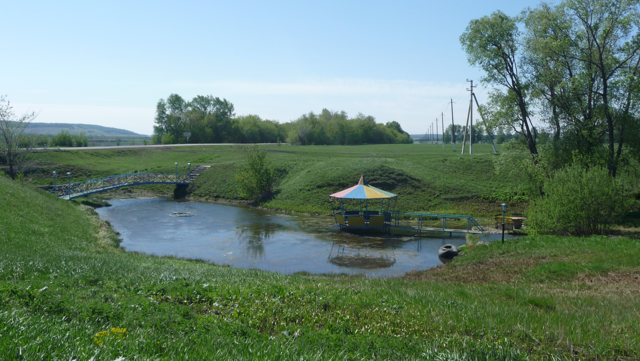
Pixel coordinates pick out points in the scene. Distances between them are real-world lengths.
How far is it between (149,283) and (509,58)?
1071 inches

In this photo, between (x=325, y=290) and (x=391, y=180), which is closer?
(x=325, y=290)

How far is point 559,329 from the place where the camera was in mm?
6051

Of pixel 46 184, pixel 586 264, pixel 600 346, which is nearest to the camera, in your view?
pixel 600 346

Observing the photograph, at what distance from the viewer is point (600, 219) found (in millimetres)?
18344

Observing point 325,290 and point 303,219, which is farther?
point 303,219

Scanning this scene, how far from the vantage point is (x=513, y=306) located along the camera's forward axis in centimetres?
784

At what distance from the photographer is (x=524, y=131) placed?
28375 millimetres

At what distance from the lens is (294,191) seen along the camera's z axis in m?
37.2

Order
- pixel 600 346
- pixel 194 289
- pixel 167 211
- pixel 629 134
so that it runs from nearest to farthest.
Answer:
pixel 600 346 → pixel 194 289 → pixel 629 134 → pixel 167 211

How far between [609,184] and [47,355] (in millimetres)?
21279

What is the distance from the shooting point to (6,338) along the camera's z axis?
13.6 ft

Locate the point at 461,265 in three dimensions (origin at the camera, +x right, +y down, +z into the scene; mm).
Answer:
(5380, 3249, 15711)

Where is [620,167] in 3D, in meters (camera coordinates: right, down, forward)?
(18.59, -0.78, 25.48)

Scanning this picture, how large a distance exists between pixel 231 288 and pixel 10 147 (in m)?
40.8

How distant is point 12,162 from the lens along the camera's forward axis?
38469mm

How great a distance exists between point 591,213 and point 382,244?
974 centimetres

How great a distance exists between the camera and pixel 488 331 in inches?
238

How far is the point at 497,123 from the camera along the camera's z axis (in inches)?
1126

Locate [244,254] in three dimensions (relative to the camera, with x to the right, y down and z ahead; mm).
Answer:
(-3593, 3528, 19531)

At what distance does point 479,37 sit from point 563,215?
1407cm

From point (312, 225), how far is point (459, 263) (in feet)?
43.0

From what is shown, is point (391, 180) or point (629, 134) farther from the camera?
point (391, 180)
